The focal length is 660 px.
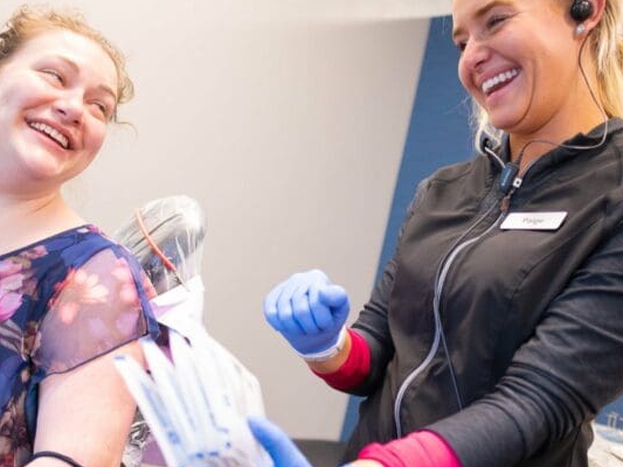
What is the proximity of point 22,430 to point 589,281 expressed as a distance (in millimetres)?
765

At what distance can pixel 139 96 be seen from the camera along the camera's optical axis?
2424 millimetres

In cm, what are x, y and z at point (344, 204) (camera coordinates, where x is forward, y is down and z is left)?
(331, -14, -16)

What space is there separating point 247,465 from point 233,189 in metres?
2.27

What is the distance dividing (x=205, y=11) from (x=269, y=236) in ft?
3.17

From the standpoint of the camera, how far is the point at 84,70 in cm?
114

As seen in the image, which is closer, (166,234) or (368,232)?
(166,234)

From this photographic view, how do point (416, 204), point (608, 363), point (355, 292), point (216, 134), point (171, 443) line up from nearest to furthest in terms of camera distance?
point (171, 443)
point (608, 363)
point (416, 204)
point (216, 134)
point (355, 292)

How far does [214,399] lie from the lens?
0.53 meters

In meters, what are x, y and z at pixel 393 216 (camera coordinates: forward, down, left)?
(3.57, -0.09, -0.44)

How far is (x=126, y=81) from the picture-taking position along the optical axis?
130 cm

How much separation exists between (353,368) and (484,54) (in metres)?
0.51

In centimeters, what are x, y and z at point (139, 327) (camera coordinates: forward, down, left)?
(95, 14, 25)

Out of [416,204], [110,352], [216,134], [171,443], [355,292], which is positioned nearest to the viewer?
[171,443]

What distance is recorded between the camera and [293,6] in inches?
115

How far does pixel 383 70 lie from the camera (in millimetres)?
3441

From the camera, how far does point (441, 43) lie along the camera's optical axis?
3.61 metres

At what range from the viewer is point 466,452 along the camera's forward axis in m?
0.67

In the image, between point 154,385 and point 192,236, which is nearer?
point 154,385

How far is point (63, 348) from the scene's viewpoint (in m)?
0.90

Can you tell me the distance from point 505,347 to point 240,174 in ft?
6.77

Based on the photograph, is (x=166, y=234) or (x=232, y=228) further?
(x=232, y=228)

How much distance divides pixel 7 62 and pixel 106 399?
643 mm
